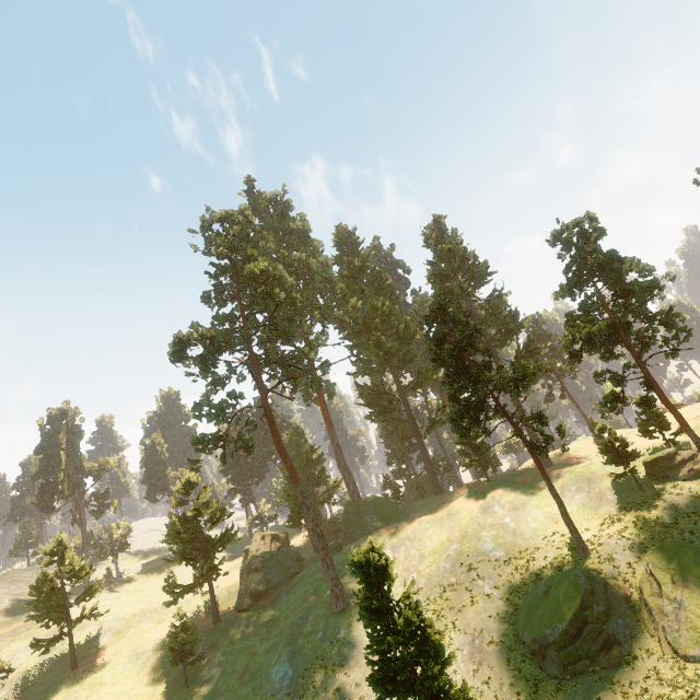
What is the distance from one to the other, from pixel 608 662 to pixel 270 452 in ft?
200

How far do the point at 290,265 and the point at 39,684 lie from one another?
58.5m

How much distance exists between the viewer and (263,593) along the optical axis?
129 ft

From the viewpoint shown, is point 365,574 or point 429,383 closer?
point 365,574

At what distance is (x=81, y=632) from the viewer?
44156 mm

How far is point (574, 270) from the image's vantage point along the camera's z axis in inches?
1150

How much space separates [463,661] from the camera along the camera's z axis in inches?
1024

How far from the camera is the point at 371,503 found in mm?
51688

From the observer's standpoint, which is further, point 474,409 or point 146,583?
point 146,583

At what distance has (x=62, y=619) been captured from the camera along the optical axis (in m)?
39.3

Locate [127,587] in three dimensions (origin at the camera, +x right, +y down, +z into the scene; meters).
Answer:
(-38.06, 40.68, 59.84)

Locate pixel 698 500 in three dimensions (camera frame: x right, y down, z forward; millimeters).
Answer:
(25800, 11138, 25922)

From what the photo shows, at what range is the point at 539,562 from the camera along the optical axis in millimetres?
30047

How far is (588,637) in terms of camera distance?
21.0 meters

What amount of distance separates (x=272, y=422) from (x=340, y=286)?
28311mm

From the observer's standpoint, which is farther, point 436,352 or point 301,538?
point 301,538

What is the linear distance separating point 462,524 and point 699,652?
20.9m

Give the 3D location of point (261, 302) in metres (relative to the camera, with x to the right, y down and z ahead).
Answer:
(-9.82, -5.31, 39.03)

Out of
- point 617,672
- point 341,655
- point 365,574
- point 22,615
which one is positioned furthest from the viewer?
point 22,615

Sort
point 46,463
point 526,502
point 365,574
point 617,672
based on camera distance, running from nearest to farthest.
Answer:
point 365,574 < point 617,672 < point 526,502 < point 46,463

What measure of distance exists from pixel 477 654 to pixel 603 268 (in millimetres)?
31010

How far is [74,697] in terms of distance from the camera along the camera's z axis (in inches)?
1304

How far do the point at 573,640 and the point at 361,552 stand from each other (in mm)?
16080
